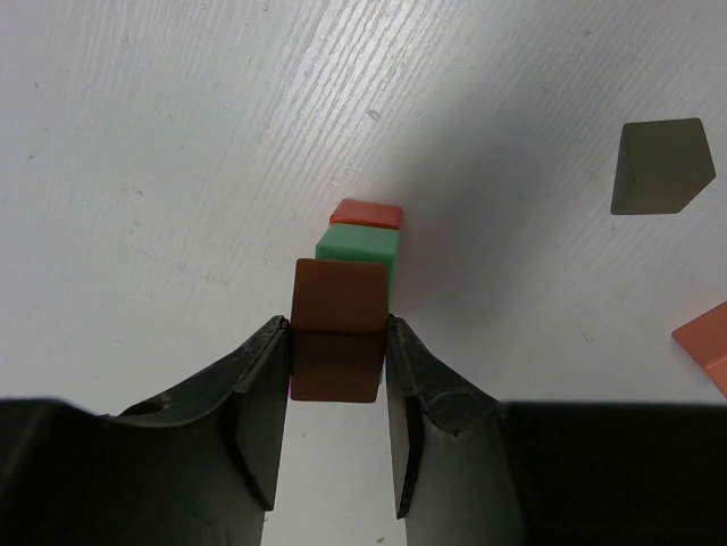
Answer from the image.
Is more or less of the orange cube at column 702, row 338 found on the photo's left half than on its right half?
less

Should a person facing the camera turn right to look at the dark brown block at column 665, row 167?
no

